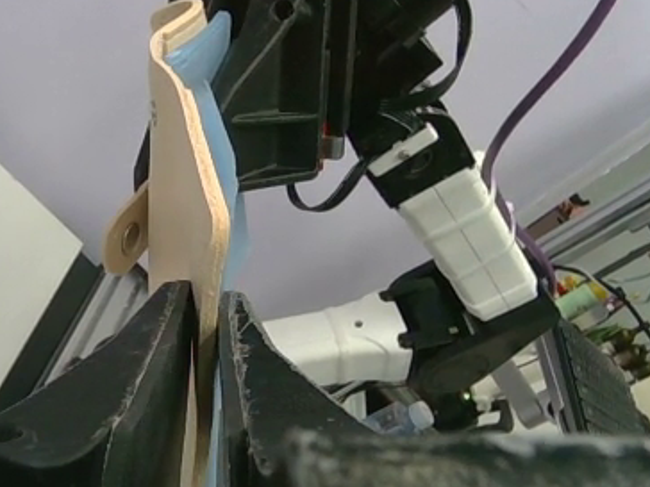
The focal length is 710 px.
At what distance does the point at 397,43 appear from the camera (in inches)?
14.14

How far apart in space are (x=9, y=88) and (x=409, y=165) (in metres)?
0.559

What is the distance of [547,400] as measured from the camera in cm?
87.0

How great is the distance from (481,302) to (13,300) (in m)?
0.439

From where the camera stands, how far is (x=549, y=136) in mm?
864

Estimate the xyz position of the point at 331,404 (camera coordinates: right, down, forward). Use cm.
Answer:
(0.1, 2.0, 8.8)

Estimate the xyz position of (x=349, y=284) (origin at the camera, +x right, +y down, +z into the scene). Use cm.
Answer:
(2.9, 5.3, 93.6)

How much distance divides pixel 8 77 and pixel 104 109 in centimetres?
11.5

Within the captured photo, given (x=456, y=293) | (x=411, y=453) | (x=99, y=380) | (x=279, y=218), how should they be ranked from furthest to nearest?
(x=279, y=218), (x=456, y=293), (x=99, y=380), (x=411, y=453)

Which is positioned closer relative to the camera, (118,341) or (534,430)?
(118,341)

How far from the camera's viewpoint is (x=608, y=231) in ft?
2.633

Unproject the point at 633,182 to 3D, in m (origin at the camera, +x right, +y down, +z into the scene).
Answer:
(0.334, -0.067, 0.817)

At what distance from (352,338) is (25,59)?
19.27 inches

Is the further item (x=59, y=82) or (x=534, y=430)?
(x=534, y=430)

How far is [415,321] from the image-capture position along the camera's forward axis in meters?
0.583

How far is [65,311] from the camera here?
0.723m

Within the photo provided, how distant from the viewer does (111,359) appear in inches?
3.85

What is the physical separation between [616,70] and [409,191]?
0.520m

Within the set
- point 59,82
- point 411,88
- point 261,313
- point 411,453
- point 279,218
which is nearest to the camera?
point 411,453

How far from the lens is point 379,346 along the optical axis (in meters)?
0.569

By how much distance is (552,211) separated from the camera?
876mm

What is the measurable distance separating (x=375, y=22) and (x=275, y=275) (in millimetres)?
598

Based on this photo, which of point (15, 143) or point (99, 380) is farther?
point (15, 143)
